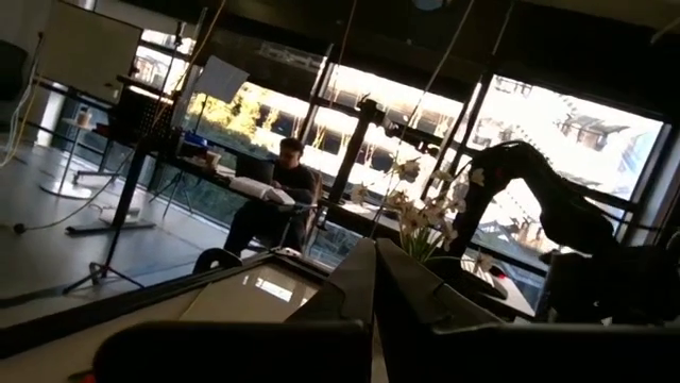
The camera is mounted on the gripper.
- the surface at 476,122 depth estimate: 2.34 meters
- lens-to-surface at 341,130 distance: 2.46 meters
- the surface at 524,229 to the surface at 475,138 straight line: 0.72 meters
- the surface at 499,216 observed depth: 2.44 meters
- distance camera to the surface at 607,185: 2.18 meters
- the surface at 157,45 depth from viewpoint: 2.52 meters
